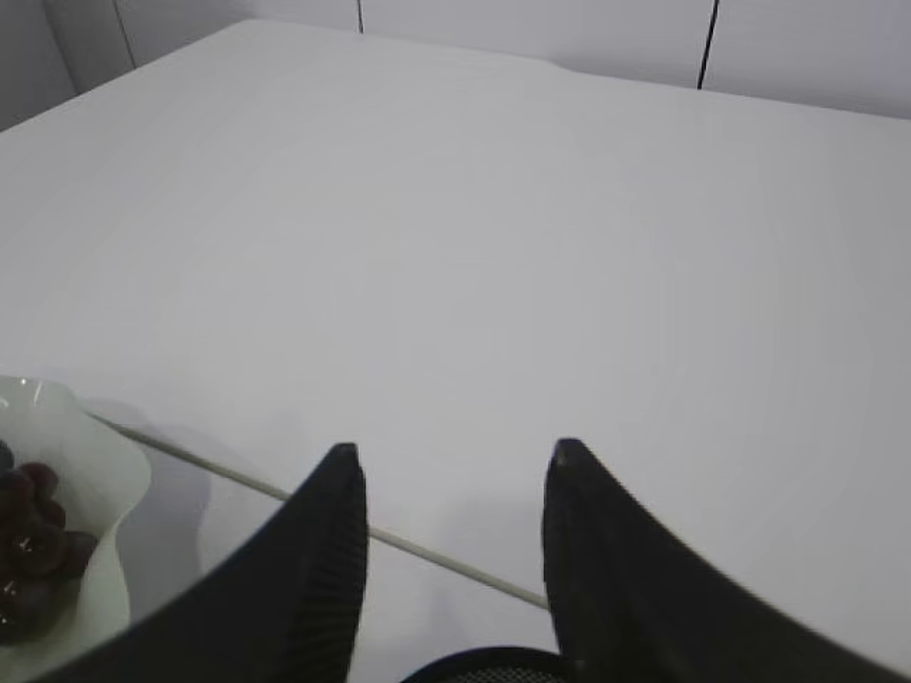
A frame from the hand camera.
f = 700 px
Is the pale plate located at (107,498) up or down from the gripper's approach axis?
Move down.
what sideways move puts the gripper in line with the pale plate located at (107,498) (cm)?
About 13.9 cm left, I think.
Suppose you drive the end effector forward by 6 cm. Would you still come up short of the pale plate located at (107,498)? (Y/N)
Y.
